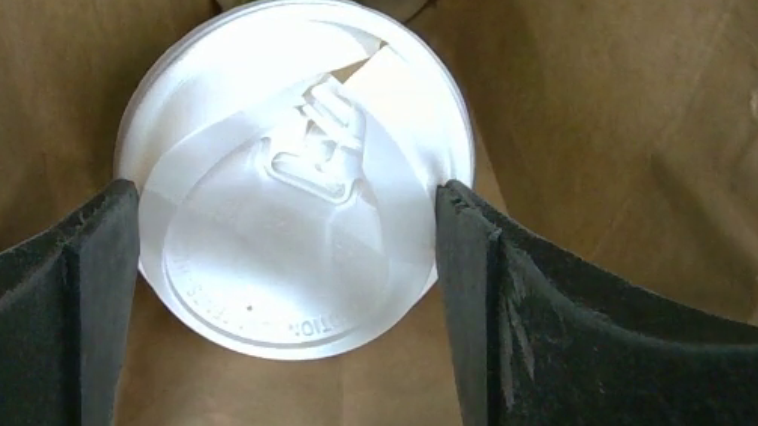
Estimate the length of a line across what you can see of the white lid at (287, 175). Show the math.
True span ≈ 8.6 cm
Endpoints: (226, 345), (351, 3)
Span in the image = √((351 - 226)² + (345 - 3)²) = 364 px
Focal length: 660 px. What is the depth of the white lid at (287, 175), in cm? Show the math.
Depth = focal length · true span / span in the image = 660 · 8.6 / 364 = 15.6 cm
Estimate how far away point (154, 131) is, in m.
0.145
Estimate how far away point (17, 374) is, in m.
0.078
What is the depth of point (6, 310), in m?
0.077
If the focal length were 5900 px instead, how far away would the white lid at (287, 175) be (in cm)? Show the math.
Depth = focal length · true span / span in the image = 5900 · 8.6 / 364 = 139.4 cm
